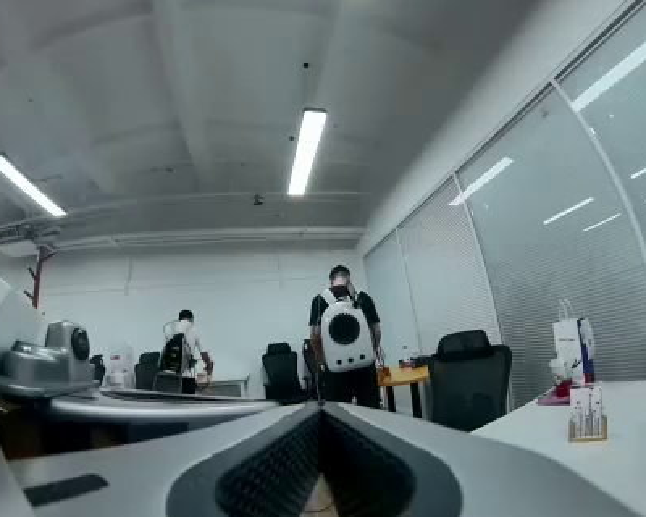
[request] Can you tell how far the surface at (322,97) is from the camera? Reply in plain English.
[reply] The estimated depth of the surface at (322,97) from the camera is 2630 millimetres.
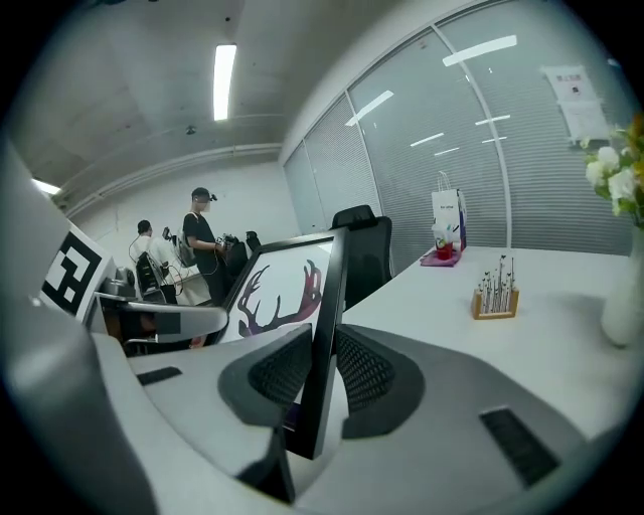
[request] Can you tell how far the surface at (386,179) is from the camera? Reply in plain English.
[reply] The estimated depth of the surface at (386,179) from the camera is 1319 millimetres.
